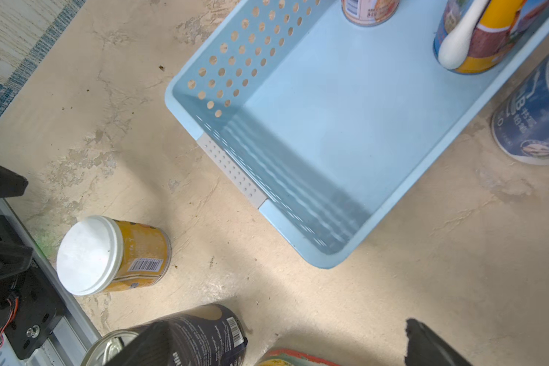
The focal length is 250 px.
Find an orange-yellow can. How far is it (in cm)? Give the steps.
Location: (112, 255)
Opposite edges: (108, 218), (117, 290)
Apparent span = sqrt((117 - 108)^2 + (290 - 218)^2) = 73 px
Physical span ≈ 6.6 cm
Depth = focal length * physical span / apparent span = 250 * 6.6 / 73 = 22.6 cm
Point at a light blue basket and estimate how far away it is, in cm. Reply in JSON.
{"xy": [324, 108], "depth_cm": 27.9}
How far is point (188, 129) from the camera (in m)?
0.21
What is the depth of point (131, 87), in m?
0.36
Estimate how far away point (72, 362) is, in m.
0.29
